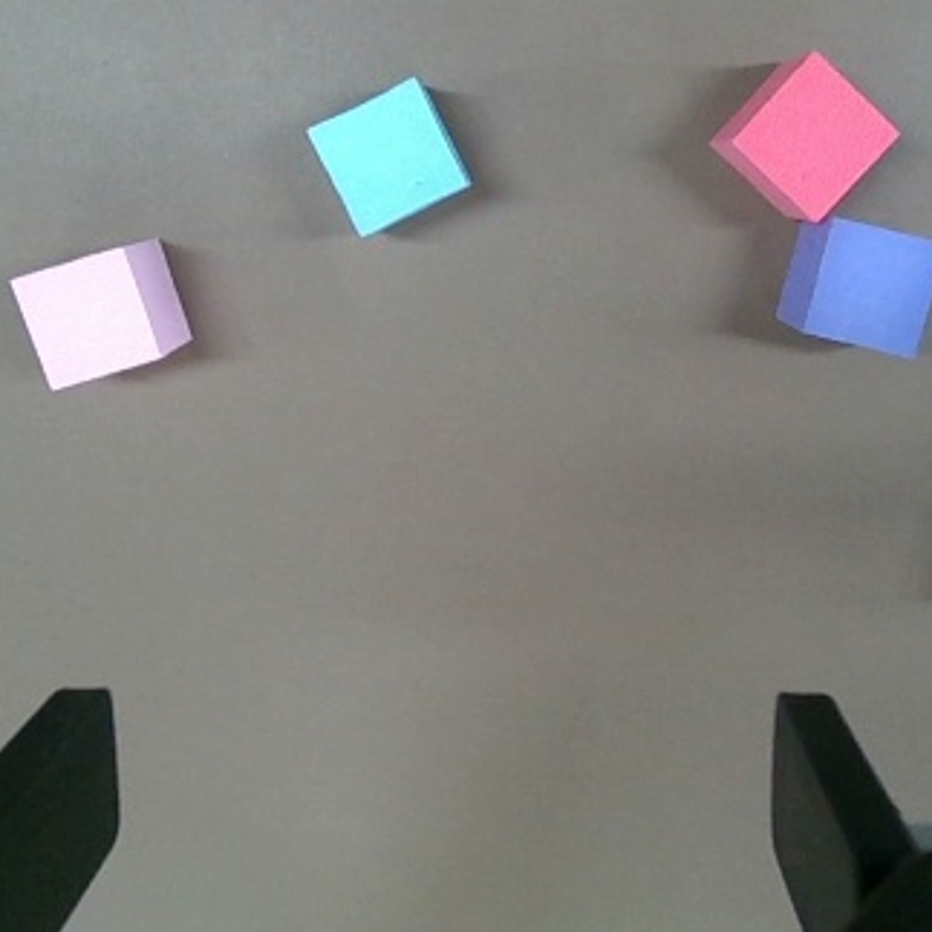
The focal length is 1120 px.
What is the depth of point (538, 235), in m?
0.619
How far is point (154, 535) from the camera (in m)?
0.641
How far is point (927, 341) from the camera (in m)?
0.629
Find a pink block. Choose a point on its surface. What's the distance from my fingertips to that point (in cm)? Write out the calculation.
Where the fingertips would meet: at (443, 758), depth ≈ 16.4 cm
Pink block: at (105, 310), depth ≈ 56.1 cm
Ahead = object depth − fingertip depth = 56.1 − 16.4 = 39.7 cm
Right of the fingertips ≈ -19.5 cm
Down from the fingertips ≈ -7.5 cm
Total distance = √(ahead² + right² + down²) = √(39.7² + (-19.5)² + (-7.5)²) = 44.9 cm
